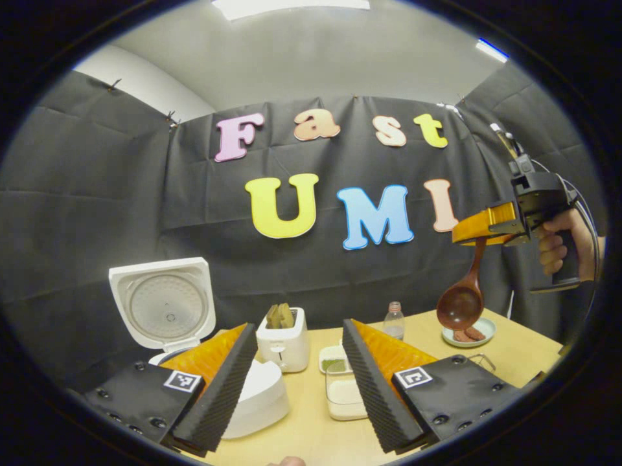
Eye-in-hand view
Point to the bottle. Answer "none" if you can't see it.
column 394, row 320
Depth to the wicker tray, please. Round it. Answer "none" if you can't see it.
none
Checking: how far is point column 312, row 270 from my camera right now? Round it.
94 centimeters
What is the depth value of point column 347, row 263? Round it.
94 centimeters
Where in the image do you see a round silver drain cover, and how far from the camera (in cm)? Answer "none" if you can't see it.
none
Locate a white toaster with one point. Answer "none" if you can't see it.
column 284, row 336
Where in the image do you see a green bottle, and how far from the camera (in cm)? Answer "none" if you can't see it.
none
